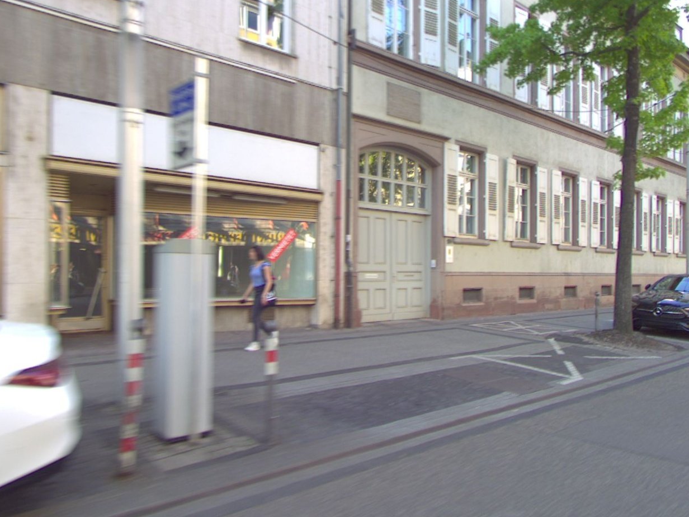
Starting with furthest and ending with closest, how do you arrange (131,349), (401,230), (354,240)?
(401,230) → (354,240) → (131,349)

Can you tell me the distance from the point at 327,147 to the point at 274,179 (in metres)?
1.55

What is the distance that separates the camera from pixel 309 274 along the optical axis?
11804 mm

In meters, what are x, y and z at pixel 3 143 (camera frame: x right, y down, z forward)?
(-4.88, -1.59, 7.68)

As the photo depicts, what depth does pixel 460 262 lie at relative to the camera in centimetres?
1503

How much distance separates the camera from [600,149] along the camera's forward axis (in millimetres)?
20848

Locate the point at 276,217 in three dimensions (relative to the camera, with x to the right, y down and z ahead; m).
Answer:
(-1.38, -0.80, 11.16)

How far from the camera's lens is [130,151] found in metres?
5.62

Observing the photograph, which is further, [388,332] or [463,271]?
[463,271]

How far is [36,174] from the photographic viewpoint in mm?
7927

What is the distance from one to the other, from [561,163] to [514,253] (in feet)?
13.4

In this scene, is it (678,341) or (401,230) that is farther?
(401,230)

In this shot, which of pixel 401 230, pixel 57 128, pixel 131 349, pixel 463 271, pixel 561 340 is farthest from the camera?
pixel 463 271

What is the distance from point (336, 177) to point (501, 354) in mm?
4900

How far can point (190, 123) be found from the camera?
4.85 metres

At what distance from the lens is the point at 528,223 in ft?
59.1

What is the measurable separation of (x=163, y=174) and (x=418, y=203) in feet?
23.4

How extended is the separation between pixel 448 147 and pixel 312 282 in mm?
5509

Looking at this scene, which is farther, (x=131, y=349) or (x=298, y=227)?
(x=298, y=227)

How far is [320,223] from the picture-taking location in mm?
11639

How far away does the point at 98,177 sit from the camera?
1029 cm

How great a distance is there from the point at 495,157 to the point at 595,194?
6.45 metres

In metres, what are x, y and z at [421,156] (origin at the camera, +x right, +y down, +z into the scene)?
(1.98, -2.51, 14.46)
